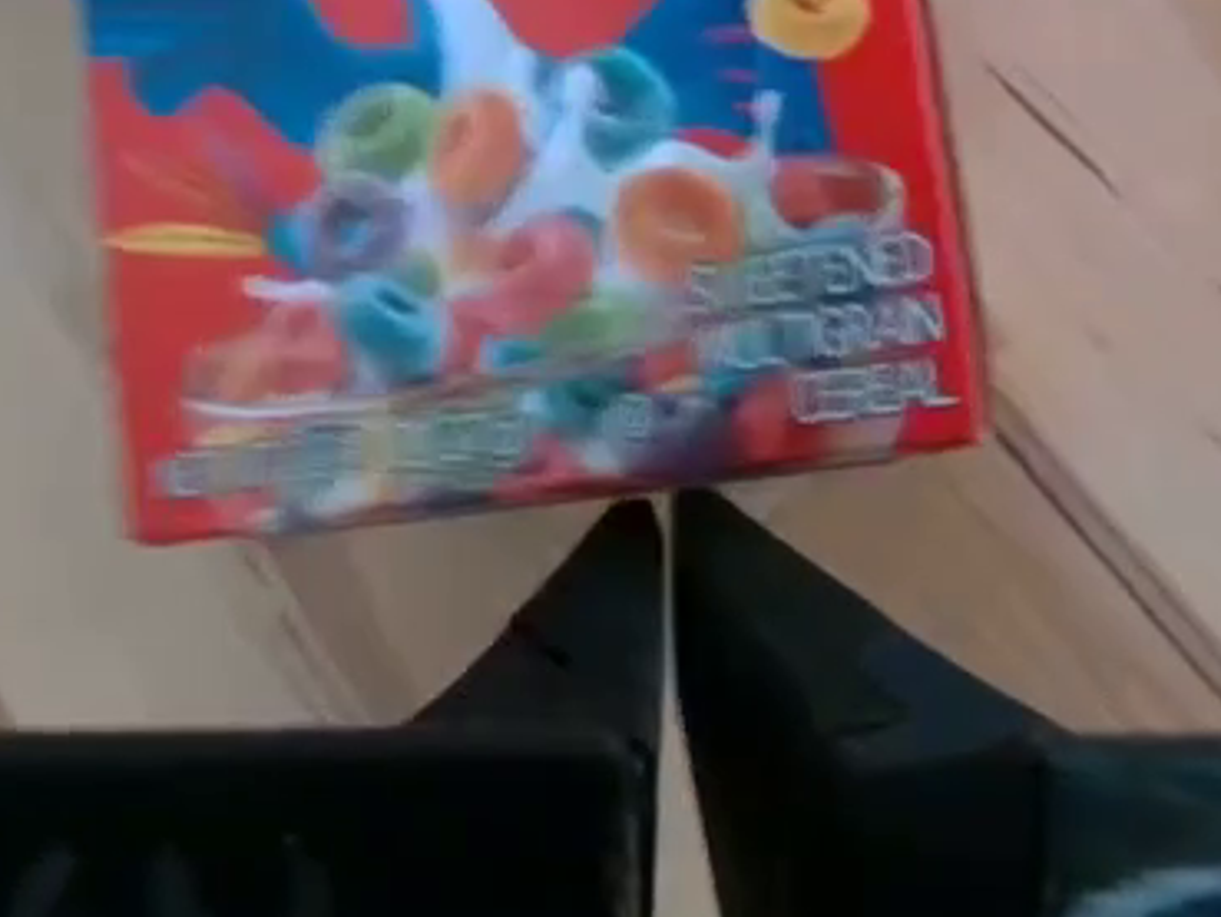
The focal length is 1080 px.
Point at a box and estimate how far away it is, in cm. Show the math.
Location: (527, 196)
Edges: (97, 146), (931, 69)
Span in the image = sqrt((931 - 97)^2 + (146 - 69)^2) = 838 px
Actual span: about 6.9 cm
Depth = focal length * actual span / span in the image = 1080 * 6.9 / 838 = 8.9 cm
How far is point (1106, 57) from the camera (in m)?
0.12
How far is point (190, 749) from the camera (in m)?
0.04
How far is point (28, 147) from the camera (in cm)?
15.1
